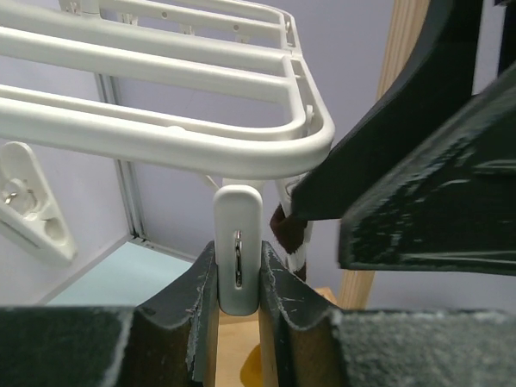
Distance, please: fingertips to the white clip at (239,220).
~44 mm.
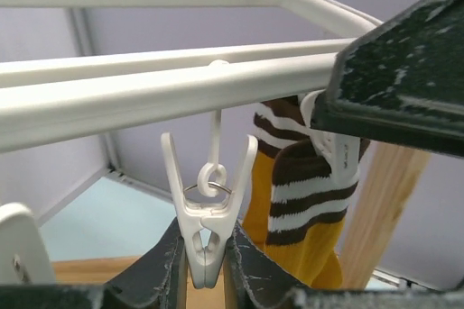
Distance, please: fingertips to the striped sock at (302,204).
~41 mm.
